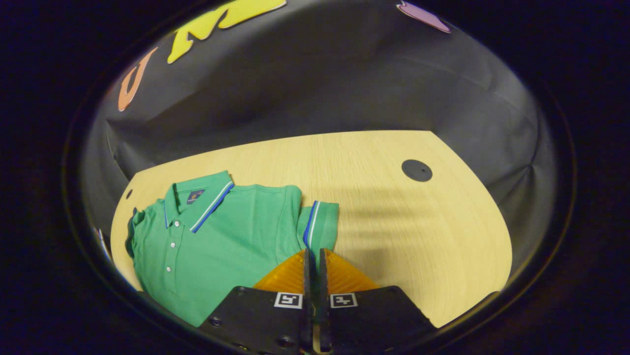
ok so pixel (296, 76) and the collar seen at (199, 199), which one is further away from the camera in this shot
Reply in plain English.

Probably pixel (296, 76).

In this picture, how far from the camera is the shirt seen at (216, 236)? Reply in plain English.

I'd estimate 14.4 cm.

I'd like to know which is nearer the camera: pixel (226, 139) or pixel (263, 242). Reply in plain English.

Pixel (263, 242) is closer.

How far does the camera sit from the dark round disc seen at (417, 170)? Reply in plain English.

Looks like 20.7 cm.

